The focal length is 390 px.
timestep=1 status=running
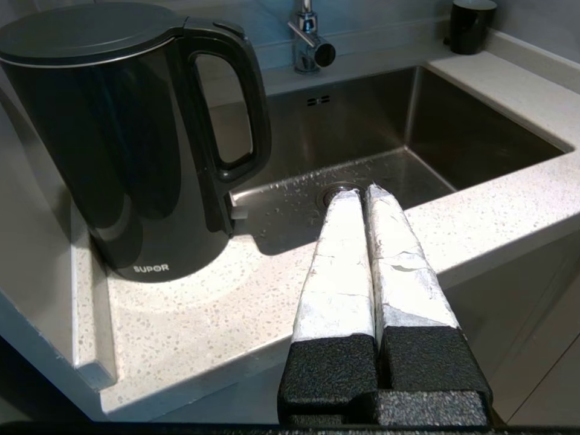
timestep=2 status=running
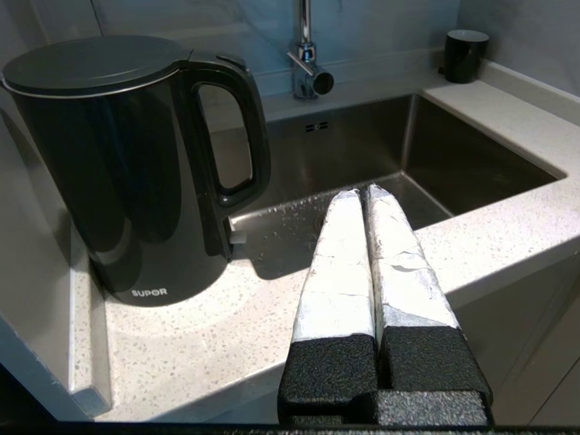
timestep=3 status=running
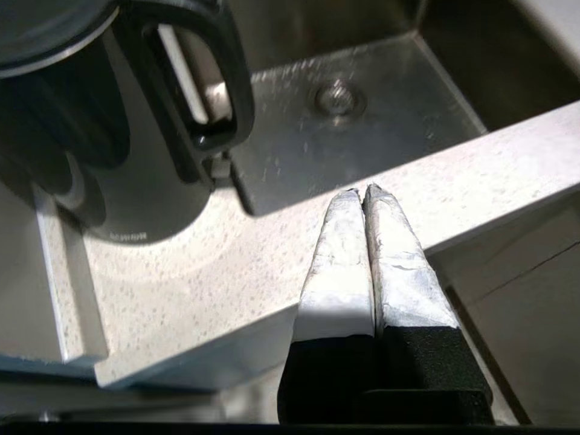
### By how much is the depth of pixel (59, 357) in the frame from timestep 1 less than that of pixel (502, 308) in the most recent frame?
24.1 inches

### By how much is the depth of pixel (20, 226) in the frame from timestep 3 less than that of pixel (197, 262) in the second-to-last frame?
2.7 inches

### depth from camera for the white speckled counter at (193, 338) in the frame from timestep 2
15.2 inches

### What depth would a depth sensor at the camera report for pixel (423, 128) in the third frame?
29.0 inches

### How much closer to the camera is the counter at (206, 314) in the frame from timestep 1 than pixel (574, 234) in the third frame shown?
8.3 inches

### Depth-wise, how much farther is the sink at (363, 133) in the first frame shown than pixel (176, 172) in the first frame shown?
16.8 inches

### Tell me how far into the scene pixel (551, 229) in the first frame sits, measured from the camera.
17.4 inches

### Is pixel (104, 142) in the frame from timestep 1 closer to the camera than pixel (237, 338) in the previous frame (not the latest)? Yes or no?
yes

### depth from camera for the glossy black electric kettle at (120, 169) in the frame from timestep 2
12.5 inches

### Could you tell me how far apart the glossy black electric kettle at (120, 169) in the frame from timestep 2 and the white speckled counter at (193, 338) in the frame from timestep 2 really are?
6.8 inches

